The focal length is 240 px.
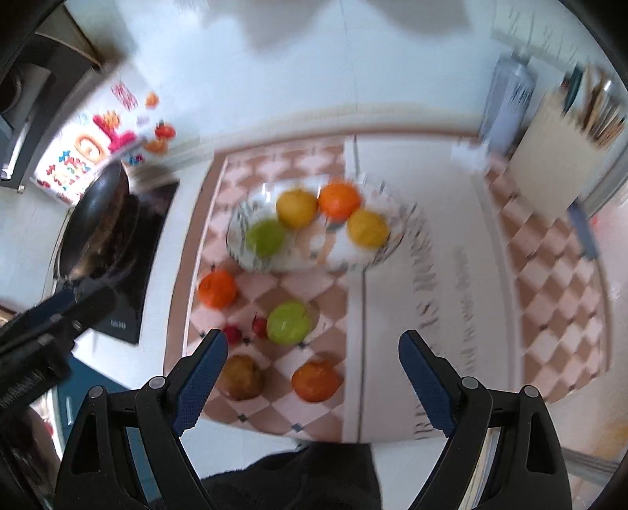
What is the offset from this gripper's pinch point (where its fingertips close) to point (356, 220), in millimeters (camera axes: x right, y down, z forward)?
(56, -96, 177)

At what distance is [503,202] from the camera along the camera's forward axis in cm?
32.3

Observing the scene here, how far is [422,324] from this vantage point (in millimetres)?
294

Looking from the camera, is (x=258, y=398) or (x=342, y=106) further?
(x=342, y=106)

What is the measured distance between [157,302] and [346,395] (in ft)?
1.230

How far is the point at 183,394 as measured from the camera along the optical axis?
2.57 inches

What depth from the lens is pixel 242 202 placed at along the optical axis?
0.396 metres

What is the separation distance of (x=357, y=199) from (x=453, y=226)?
161 millimetres

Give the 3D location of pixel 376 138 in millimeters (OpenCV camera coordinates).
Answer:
(128, -256, 426)

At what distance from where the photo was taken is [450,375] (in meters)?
0.070

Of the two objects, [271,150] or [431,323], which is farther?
[271,150]

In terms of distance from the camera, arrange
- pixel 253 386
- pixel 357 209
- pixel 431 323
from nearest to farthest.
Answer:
1. pixel 253 386
2. pixel 431 323
3. pixel 357 209

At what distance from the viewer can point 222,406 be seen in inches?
12.05

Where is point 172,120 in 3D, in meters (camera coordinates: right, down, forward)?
(-0.318, -0.334, 0.412)

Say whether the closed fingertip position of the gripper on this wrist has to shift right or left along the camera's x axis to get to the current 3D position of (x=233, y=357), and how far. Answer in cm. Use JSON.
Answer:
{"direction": "left", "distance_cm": 10.4}

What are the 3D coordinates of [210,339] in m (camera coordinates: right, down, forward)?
(-0.046, 0.033, 0.098)

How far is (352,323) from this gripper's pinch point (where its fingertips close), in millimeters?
198

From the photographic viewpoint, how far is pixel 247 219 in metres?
0.397

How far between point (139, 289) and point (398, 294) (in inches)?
19.39

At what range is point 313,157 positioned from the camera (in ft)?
1.436

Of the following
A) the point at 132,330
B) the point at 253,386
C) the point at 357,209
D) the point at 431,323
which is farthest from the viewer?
the point at 132,330

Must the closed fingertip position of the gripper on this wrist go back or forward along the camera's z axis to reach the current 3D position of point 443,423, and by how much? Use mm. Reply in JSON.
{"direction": "back", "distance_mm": 72}

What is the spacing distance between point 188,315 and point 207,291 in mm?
89

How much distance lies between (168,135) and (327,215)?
1.515ft

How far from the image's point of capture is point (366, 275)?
0.335m

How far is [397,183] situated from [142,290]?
0.536 meters
